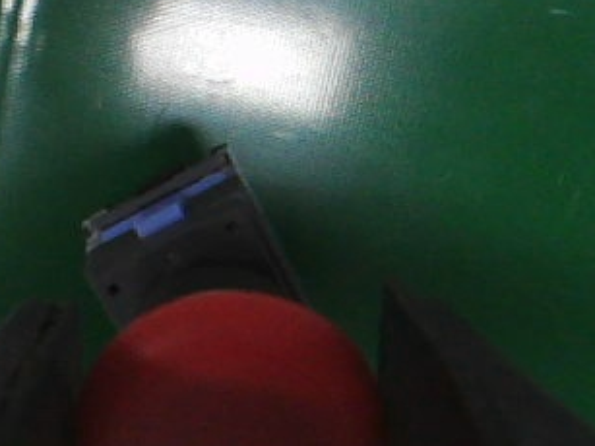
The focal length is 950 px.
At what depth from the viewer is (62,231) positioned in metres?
0.20

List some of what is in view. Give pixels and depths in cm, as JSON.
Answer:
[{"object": "green conveyor belt", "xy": [533, 130], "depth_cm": 21.9}, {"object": "red mushroom-head push button", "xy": [227, 431], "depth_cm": 11.6}]

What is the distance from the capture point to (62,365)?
0.12 m

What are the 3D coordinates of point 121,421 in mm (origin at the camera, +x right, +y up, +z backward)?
(-21, -24, -115)

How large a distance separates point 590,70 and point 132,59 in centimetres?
10.3

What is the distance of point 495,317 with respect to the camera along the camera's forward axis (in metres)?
0.23

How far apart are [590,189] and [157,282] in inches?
4.61

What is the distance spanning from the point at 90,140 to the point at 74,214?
0.053 feet

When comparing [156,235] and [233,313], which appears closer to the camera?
[233,313]

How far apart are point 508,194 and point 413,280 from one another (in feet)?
0.10

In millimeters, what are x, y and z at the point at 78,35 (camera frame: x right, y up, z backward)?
(-46, 39, -193)

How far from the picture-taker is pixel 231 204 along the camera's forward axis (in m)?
0.15

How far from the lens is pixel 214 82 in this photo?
0.662ft

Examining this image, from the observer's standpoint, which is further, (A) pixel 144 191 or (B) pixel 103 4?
(B) pixel 103 4

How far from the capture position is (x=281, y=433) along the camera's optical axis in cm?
11.7

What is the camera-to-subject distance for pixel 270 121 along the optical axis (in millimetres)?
206

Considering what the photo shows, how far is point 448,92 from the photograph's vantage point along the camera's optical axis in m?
0.21

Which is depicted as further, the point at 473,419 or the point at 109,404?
the point at 109,404
